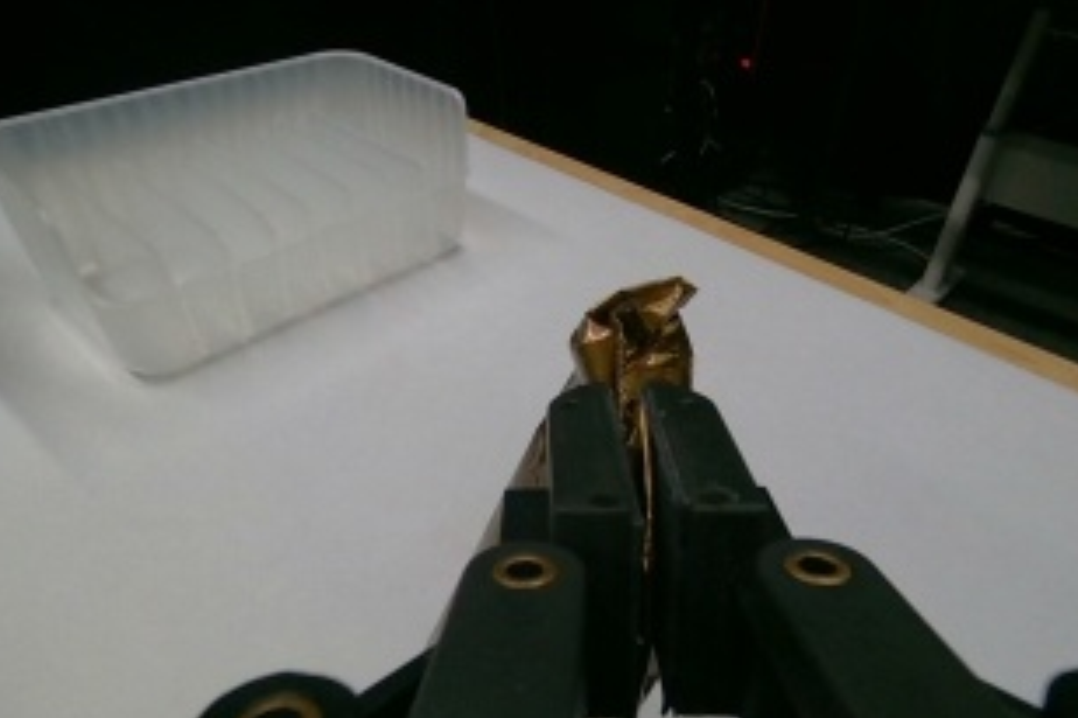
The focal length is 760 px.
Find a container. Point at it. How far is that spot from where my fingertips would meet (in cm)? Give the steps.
Where the fingertips would meet: at (622, 436), depth ≈ 11.2 cm
Container: at (229, 190), depth ≈ 48.2 cm
Forward = object depth - fingertip depth = 48.2 - 11.2 = 37.0 cm
Right of the fingertips ≈ -22.1 cm
Down from the fingertips ≈ -13.4 cm
Straight-line distance = √(forward² + right² + down²) = √(37.0² + (-22.1)² + (-13.4)²) = 45.1 cm
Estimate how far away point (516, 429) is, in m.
0.36
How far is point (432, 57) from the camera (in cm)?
158.6
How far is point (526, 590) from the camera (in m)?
0.07
